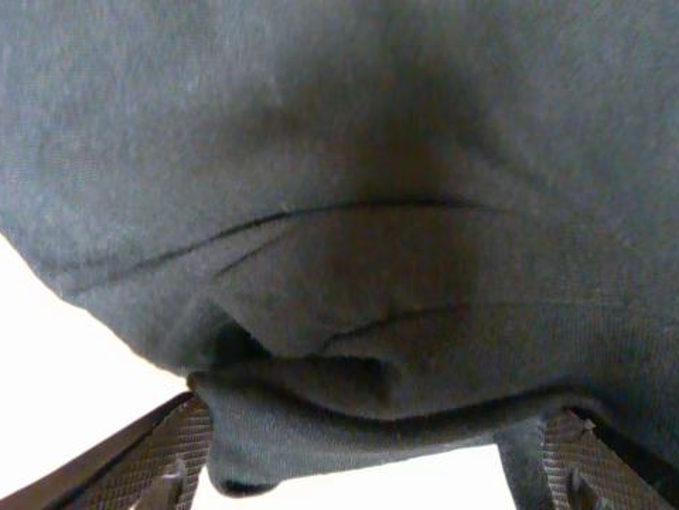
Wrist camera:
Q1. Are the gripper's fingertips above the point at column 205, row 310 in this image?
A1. No.

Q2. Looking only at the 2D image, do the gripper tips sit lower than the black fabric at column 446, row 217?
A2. Yes.

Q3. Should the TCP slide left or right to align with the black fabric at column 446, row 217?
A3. Right, I think.

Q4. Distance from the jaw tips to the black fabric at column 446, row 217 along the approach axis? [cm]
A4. It's 1.0 centimetres.

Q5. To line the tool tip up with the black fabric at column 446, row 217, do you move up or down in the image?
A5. Up, in its own frame.

